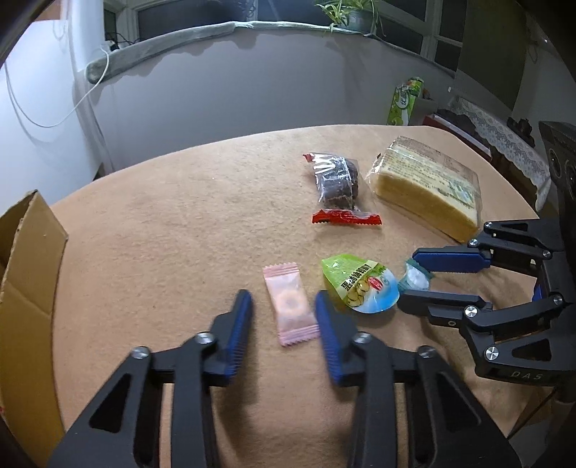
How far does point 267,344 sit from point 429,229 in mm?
164

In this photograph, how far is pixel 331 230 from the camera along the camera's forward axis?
162mm

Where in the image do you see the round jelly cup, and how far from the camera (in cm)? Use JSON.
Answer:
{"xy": [361, 283], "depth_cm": 11.4}

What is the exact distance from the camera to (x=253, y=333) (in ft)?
0.372

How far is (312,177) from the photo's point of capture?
8.03 inches

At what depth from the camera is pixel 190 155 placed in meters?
0.227

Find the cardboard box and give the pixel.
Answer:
(25, 288)

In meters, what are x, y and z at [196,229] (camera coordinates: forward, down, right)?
(0.158, -0.007, -0.066)

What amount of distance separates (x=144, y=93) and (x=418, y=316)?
0.715 meters

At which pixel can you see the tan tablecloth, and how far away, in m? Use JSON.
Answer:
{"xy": [173, 252], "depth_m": 0.145}

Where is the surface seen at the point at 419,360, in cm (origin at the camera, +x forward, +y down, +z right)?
(6.0, 4.4, 4.9)

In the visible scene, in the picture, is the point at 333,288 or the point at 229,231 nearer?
the point at 333,288

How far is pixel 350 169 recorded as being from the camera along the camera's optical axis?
17.7 cm

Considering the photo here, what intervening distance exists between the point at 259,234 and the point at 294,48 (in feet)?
2.138

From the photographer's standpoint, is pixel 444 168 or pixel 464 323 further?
pixel 444 168

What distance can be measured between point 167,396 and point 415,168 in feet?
0.830

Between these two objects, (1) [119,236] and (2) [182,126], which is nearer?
(1) [119,236]

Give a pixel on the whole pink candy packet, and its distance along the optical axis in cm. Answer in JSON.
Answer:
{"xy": [291, 303], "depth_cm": 12.4}

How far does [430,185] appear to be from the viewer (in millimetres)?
160

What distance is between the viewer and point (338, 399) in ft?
0.295

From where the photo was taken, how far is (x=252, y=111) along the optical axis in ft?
1.958
